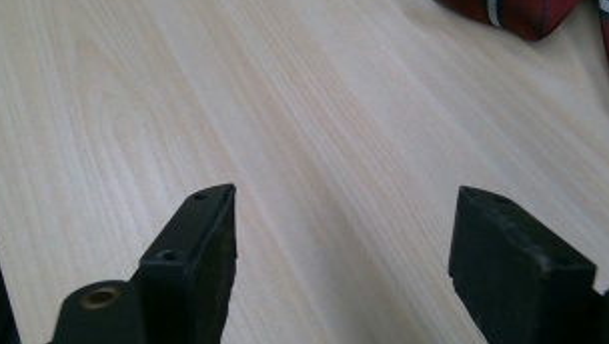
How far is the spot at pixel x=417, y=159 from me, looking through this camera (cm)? That's 16.9cm.
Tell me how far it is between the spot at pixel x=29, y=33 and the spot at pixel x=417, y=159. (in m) The distance is about 0.202m.
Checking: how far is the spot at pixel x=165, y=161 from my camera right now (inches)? Roughly 7.3in.
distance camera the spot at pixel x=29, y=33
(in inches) 8.7in from the camera.
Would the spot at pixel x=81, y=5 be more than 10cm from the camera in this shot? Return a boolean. True
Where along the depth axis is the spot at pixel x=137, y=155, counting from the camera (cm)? About 18.8cm.
